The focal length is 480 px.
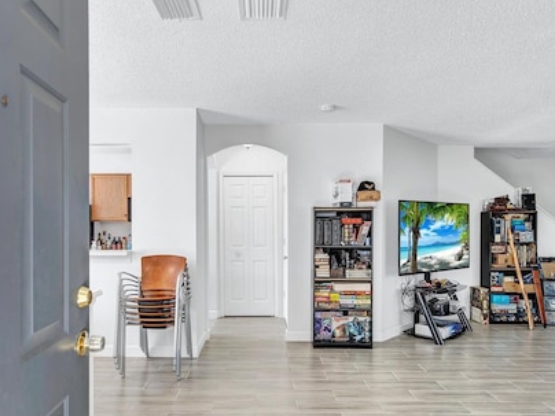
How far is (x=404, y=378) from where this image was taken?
13.6 ft

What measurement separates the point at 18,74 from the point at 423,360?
462cm

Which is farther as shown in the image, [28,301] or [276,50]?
[276,50]

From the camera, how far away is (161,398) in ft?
11.7

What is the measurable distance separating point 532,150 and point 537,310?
94.5 inches

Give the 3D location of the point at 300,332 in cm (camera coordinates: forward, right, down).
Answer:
(548, 26, 144)

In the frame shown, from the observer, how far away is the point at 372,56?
3.37 meters

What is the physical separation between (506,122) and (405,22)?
3090mm

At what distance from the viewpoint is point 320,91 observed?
4.19 metres

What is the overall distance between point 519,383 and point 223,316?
12.9ft

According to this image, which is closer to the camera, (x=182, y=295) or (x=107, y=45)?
(x=107, y=45)

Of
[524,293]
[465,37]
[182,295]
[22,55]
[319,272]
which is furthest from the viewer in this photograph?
[524,293]

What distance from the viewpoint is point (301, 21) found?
9.15ft

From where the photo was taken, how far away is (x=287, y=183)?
18.2 feet

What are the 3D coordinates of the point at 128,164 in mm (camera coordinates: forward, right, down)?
(5230, -1631, -475)

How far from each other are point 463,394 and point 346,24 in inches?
113

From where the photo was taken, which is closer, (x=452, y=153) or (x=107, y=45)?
(x=107, y=45)

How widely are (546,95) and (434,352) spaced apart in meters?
2.67

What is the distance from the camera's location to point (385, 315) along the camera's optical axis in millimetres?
5648

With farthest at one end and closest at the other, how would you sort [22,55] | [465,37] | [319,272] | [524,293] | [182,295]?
1. [524,293]
2. [319,272]
3. [182,295]
4. [465,37]
5. [22,55]

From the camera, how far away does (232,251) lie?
6850 millimetres

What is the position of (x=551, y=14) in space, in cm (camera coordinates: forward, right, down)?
(275, 149, -105)

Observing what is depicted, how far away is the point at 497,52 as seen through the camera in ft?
10.9
